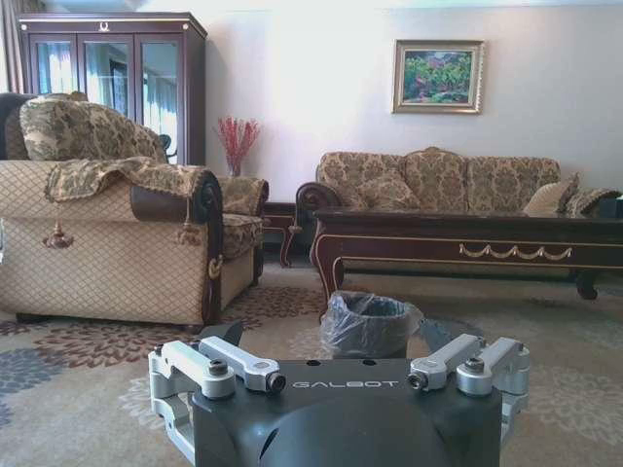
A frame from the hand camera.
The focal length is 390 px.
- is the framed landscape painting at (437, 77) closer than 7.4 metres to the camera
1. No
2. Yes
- 2.
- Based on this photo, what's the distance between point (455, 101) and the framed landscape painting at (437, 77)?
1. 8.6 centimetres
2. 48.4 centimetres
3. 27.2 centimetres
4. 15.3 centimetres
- 3.
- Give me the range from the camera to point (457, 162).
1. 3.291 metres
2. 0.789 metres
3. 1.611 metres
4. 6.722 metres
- 1.
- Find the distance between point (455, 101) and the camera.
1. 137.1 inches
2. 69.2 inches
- 1.
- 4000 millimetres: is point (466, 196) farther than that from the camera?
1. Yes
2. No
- 2.
